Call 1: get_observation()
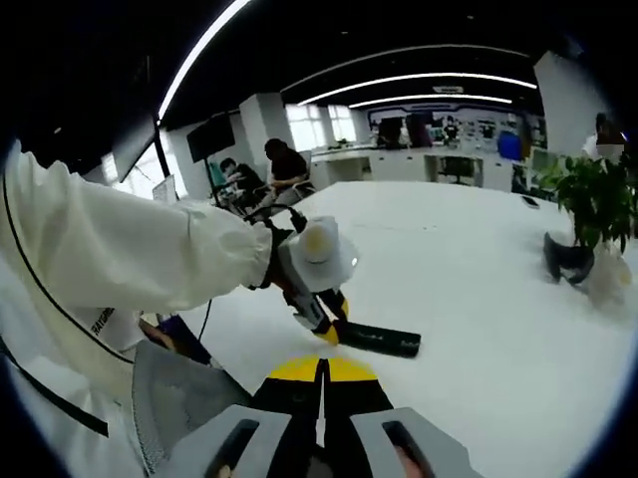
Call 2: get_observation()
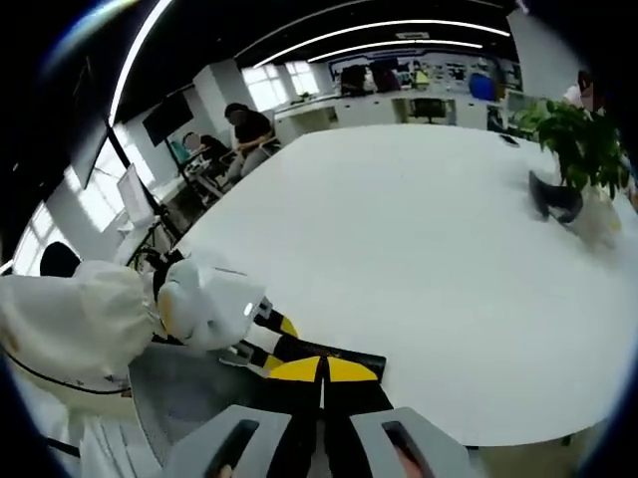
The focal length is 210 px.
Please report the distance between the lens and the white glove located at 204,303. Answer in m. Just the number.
0.12
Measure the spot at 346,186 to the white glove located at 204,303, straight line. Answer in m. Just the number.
0.49
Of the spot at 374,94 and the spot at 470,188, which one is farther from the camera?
spot at 374,94
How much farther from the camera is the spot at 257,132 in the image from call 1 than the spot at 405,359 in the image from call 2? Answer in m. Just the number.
3.08
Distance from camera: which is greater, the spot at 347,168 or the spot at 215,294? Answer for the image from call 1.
spot at 347,168
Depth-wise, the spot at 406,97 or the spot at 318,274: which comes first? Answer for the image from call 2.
spot at 318,274
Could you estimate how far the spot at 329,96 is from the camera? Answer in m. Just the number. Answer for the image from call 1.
4.10
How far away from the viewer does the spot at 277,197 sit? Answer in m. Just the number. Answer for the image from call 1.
2.17
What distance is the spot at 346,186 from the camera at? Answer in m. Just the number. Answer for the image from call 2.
0.54
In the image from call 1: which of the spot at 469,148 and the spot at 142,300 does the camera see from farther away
spot at 469,148
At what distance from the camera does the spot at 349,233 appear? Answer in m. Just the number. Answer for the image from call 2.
0.41
